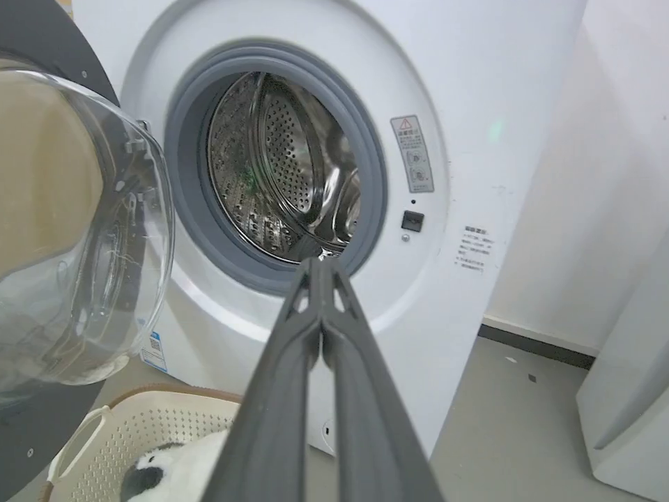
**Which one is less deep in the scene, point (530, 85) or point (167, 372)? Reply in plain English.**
Of point (530, 85) and point (167, 372), the lower depth value goes to point (530, 85).

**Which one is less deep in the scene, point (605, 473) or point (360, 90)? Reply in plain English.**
Of point (605, 473) and point (360, 90), the lower depth value goes to point (360, 90).

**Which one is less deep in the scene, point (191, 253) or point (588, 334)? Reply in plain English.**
Of point (191, 253) and point (588, 334), the lower depth value goes to point (191, 253).

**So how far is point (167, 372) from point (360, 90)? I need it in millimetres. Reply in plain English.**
The Euclidean distance from point (167, 372) to point (360, 90) measures 660 millimetres.

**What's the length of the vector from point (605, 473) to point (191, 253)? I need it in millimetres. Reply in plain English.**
Measured in 3D, the distance from point (605, 473) to point (191, 253) is 819 millimetres.

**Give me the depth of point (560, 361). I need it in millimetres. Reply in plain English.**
Along the camera's viewing axis, point (560, 361) is 911 millimetres out.

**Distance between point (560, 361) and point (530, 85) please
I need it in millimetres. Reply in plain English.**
Straight-line distance, point (560, 361) to point (530, 85): 867 millimetres.

